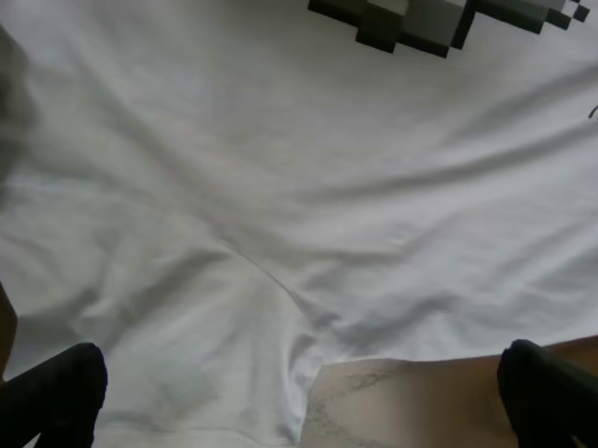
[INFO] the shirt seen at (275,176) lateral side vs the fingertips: left
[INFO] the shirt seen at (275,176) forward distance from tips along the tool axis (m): 0.130
